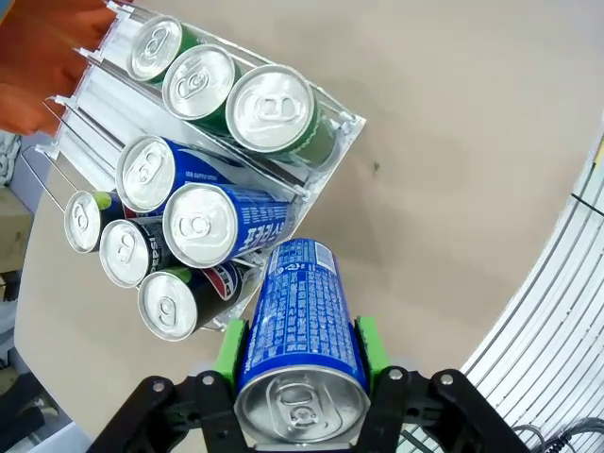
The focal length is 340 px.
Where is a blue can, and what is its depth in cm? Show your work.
Pixel: (214, 222)
Edge pixels: (226, 185), (226, 260)
Size in pixels = 260 - 185 = 75 px
Physical size ≈ 4.5 cm
Distance = focal length × physical size / size in pixels = 340 × 4.5 / 75 = 20.4 cm
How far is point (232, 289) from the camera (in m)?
0.28
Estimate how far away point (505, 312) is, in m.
0.41
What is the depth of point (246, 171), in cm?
32.6
